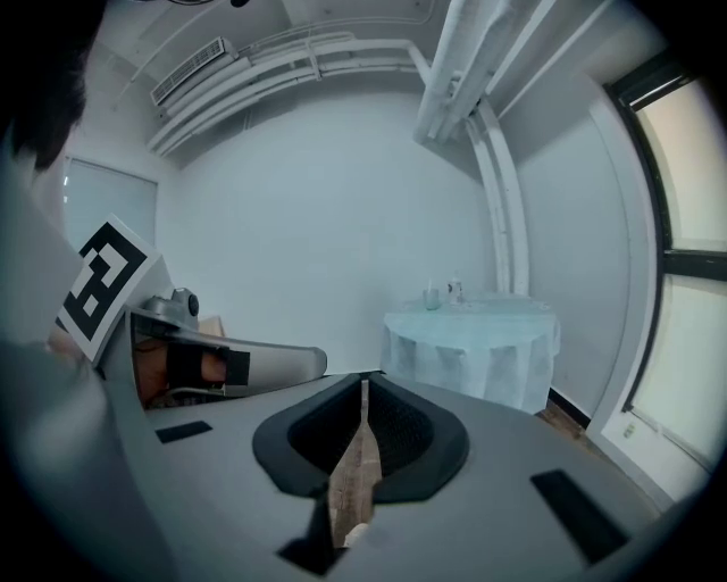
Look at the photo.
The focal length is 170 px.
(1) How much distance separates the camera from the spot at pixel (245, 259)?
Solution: Around 1.37 m
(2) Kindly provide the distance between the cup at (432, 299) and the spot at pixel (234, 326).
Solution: Around 1.80 m
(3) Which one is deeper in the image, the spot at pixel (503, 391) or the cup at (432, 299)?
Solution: The cup at (432, 299)
